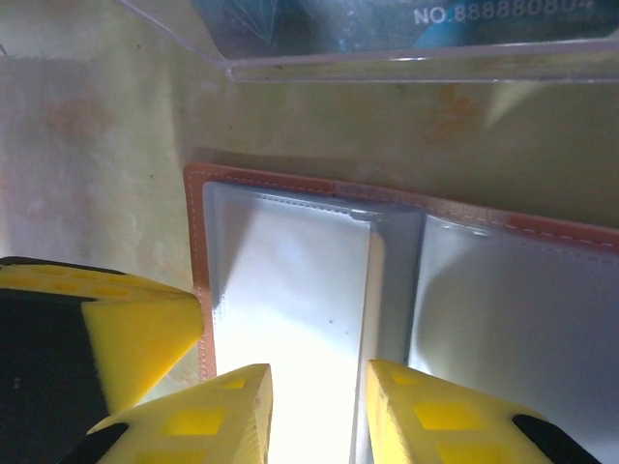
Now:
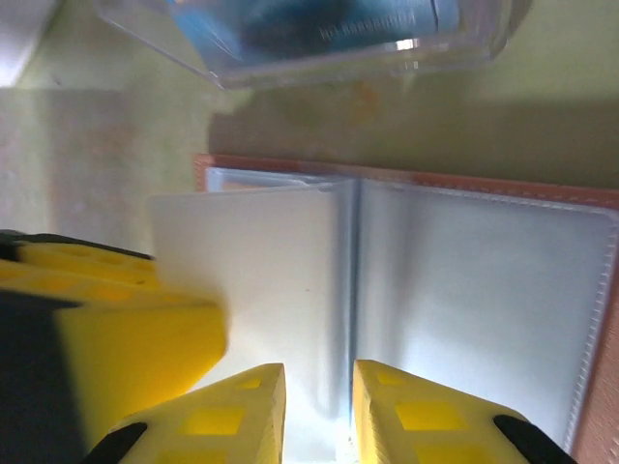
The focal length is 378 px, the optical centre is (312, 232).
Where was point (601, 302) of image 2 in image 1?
out of view
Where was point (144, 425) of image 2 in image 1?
on the gripper
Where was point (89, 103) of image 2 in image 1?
[46, 80]
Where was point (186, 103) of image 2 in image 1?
[180, 92]
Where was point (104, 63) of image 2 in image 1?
[66, 29]
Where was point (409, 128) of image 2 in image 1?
[525, 158]
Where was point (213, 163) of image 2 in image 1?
[215, 176]
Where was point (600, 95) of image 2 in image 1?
out of view
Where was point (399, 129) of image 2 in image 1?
[508, 158]
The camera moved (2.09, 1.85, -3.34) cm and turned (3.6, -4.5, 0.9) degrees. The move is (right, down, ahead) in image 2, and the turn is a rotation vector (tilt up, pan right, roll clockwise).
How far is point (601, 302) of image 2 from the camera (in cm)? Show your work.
In image 1: out of view, so can't triangulate
Depth ~ 7.8 cm
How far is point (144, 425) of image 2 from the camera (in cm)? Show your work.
In image 1: it moves with the camera, so can't triangulate
Depth ~ 6.3 cm
